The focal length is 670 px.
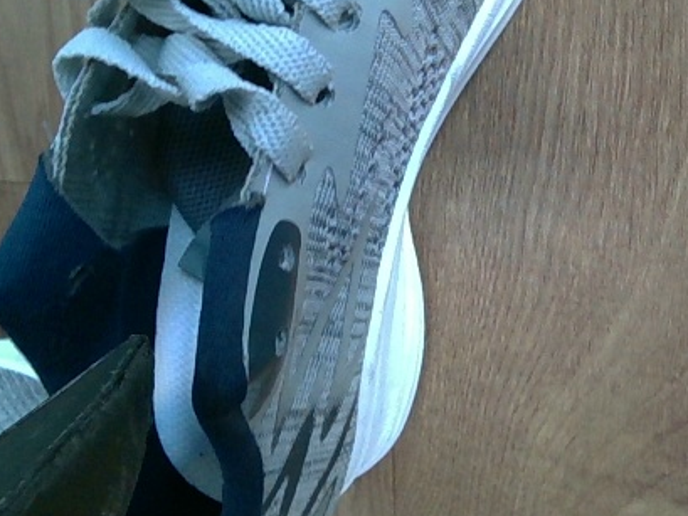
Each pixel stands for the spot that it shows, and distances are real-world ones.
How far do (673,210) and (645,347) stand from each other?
43 millimetres

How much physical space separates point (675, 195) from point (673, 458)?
8.4cm

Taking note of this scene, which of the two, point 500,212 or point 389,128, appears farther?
point 500,212

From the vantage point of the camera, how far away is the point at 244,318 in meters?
0.101

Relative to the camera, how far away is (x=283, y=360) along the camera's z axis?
117mm

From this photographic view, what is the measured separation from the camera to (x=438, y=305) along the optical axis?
0.218 metres

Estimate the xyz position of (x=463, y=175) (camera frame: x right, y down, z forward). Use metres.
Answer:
(0.036, -0.025, 0.202)

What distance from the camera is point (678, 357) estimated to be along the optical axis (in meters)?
0.198

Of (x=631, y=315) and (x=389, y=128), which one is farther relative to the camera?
(x=631, y=315)

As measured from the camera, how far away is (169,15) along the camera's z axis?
0.099 m

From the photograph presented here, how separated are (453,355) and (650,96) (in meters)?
0.100

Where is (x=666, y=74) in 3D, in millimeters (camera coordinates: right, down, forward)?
(88, -50, 175)

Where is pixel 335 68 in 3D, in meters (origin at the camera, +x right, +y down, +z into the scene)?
(-0.001, -0.032, 0.112)

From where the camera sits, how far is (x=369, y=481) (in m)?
0.247

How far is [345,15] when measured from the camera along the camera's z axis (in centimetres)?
11.6

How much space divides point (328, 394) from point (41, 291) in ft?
0.203

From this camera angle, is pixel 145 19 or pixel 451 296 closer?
pixel 145 19

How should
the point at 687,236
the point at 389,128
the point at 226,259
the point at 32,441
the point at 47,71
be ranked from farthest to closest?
1. the point at 47,71
2. the point at 687,236
3. the point at 389,128
4. the point at 226,259
5. the point at 32,441

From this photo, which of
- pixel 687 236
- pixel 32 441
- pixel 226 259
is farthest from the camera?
pixel 687 236

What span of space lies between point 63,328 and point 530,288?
0.138 metres

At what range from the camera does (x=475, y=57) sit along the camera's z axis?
0.181m

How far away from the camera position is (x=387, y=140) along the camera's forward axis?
140 millimetres

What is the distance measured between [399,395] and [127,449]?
0.129 metres
